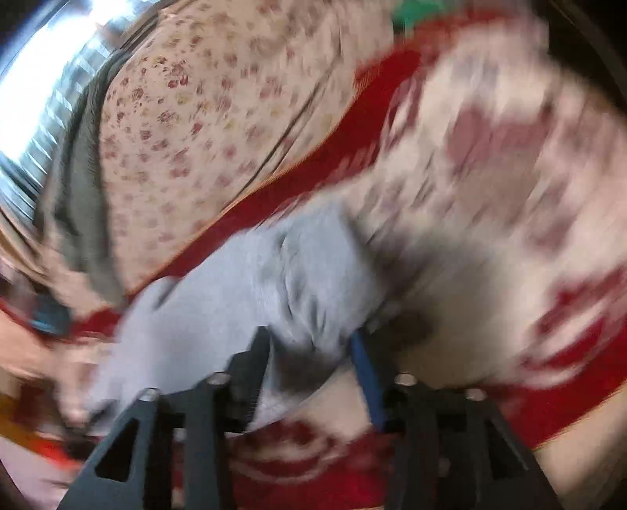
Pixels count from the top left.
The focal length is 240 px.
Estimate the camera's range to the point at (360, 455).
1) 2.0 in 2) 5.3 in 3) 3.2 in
2) 5.3 in

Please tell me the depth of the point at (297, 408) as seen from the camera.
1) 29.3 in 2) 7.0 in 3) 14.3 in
2) 7.0 in

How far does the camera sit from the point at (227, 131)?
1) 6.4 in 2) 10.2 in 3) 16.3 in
3) 16.3 in

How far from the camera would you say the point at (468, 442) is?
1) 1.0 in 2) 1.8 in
2) 1.8 in

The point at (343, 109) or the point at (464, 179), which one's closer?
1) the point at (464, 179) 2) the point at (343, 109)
1) the point at (464, 179)

